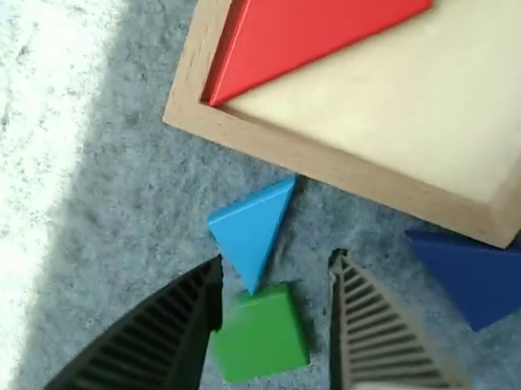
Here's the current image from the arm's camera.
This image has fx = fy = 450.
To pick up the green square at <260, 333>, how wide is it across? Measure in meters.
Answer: 0.035
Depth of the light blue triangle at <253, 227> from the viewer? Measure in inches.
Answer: 6.1
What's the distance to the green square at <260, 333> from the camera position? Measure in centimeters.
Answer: 17.0
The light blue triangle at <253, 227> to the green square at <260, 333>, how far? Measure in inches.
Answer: 1.7
